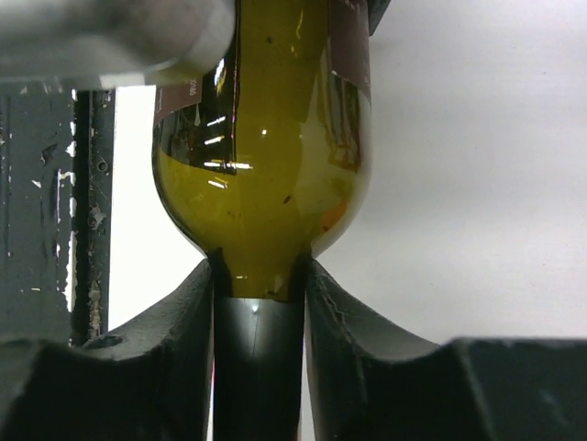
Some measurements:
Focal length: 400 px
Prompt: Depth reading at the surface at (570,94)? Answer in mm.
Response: approximately 241 millimeters

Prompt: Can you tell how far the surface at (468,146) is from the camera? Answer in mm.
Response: approximately 238 millimeters

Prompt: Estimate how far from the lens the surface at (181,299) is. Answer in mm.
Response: approximately 100 millimeters

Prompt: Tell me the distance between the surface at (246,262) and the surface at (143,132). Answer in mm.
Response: approximately 146 millimeters

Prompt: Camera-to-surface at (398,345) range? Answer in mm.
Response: approximately 71 millimeters

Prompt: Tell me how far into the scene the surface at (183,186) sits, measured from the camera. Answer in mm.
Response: approximately 114 millimeters

